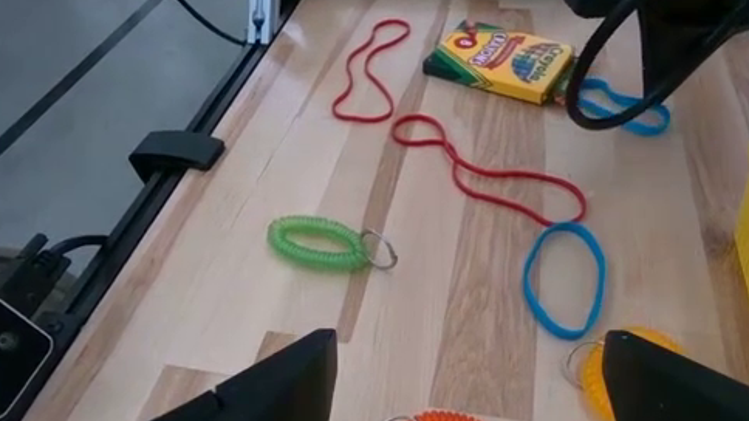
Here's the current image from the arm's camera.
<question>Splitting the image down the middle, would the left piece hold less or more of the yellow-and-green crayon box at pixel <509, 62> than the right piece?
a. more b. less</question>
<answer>b. less</answer>
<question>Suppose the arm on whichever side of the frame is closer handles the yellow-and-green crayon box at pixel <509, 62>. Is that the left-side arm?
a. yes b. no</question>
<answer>b. no</answer>
